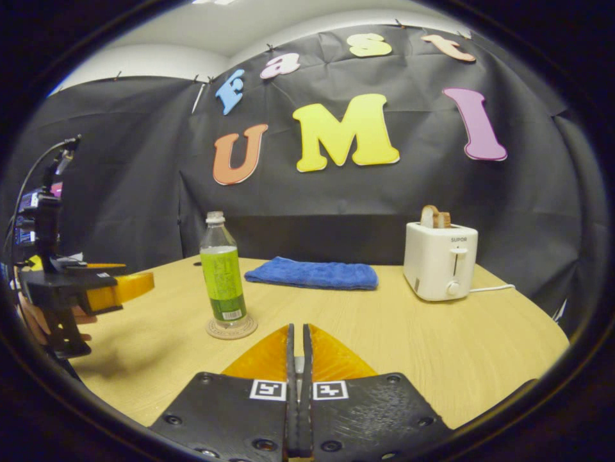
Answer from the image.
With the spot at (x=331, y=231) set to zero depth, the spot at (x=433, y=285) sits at -32 cm.
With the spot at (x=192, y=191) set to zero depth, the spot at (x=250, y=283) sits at -41 cm.
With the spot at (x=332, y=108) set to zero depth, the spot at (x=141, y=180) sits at 14 cm.
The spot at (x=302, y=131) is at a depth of 67 cm.
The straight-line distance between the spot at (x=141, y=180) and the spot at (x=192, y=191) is 30 cm.
